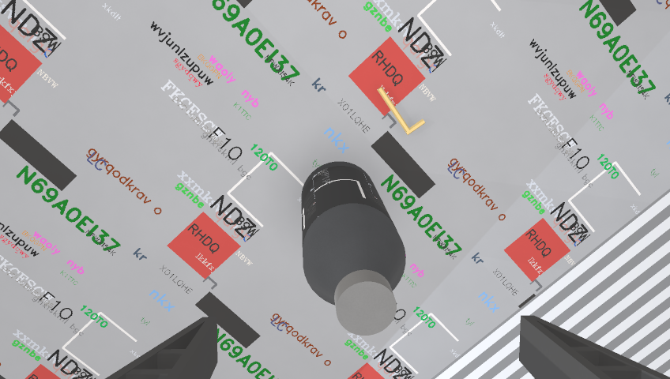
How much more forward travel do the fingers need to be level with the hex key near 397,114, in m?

Close to 0.275 metres.

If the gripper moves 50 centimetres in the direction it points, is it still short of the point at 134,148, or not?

no

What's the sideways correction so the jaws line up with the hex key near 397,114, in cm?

Probably 4.8 centimetres right.

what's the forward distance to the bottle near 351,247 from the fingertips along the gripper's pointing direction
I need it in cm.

14.2 centimetres.

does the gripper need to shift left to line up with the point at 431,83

no

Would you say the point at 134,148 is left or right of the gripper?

Left for the point at 134,148.

